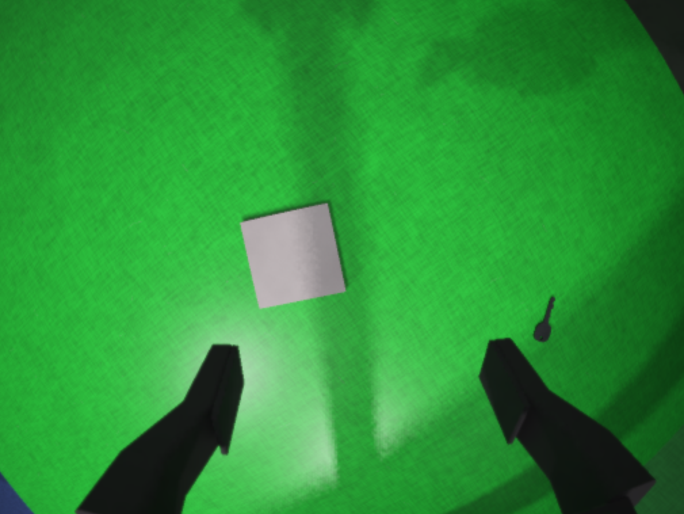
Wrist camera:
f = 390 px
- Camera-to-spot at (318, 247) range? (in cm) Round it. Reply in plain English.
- Around 33 cm.
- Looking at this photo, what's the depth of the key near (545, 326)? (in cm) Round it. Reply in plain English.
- The key near (545, 326) sits about 35 cm away.
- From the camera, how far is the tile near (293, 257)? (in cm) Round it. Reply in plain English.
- Maybe 33 cm.
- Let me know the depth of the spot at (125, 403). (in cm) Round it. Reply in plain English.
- Estimated at 34 cm.
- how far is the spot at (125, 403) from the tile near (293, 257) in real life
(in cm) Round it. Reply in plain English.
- Looks like 24 cm.
